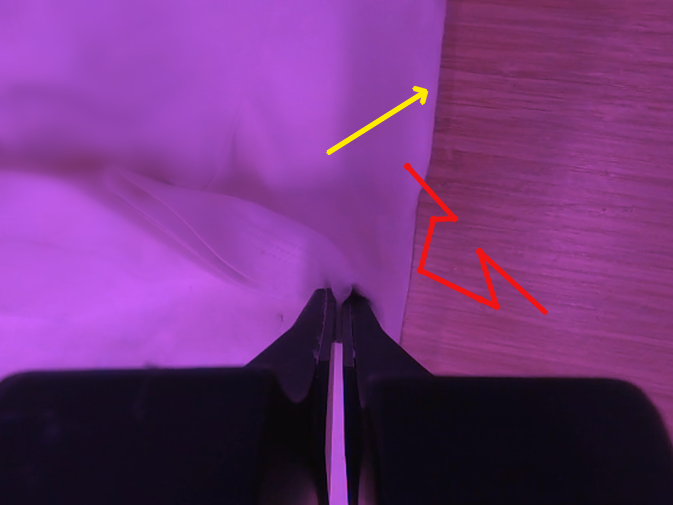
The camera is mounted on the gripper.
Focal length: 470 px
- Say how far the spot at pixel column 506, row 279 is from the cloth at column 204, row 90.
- 5.5 in
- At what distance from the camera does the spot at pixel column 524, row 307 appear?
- 7.6 in
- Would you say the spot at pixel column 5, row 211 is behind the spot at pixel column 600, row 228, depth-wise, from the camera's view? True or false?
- true
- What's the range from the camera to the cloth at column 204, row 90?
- 6.8 in
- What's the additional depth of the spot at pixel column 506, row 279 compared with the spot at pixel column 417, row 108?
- 1.1 in
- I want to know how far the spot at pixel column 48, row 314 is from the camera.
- 9.2 in
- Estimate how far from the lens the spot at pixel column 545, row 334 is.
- 7.7 in
